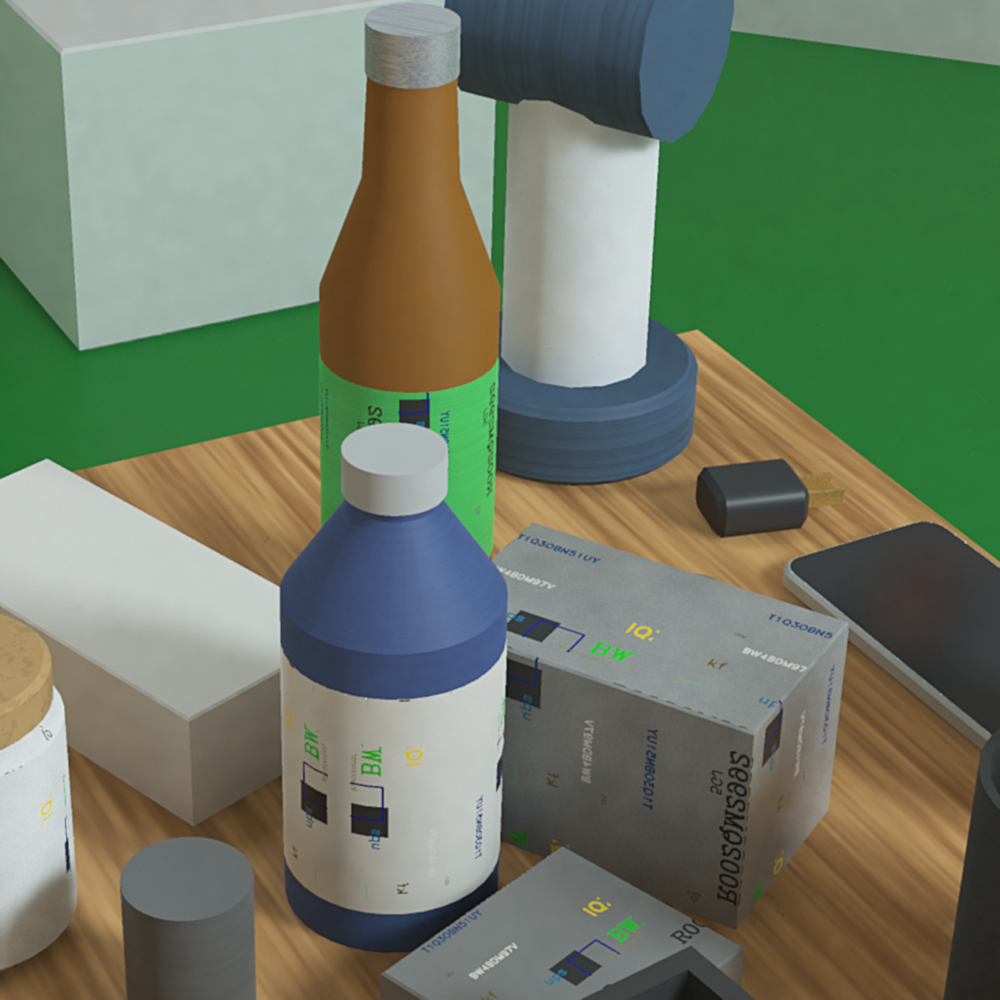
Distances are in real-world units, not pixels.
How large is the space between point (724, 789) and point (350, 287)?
20.3cm

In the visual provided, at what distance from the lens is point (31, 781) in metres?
0.731

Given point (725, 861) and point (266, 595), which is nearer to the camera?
point (725, 861)

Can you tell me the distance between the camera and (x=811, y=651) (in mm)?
786

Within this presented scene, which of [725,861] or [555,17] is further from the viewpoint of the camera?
[555,17]

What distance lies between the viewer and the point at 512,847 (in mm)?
819

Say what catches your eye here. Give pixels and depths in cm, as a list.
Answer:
- plug (760, 497): 97.8 cm

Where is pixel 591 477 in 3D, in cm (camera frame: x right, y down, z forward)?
(3.6, -0.9, 101.1)

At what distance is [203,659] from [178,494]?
0.183 meters

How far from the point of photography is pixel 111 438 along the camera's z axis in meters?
2.607

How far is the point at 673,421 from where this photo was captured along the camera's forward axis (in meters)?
1.019

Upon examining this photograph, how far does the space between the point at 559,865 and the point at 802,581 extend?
0.705 feet

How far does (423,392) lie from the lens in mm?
837

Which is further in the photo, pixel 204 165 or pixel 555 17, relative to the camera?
pixel 204 165

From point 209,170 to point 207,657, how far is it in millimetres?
1959

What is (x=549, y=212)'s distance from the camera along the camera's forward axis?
97.9 centimetres

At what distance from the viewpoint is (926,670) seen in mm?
897

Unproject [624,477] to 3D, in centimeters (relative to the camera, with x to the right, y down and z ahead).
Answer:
(4.9, -0.9, 101.5)
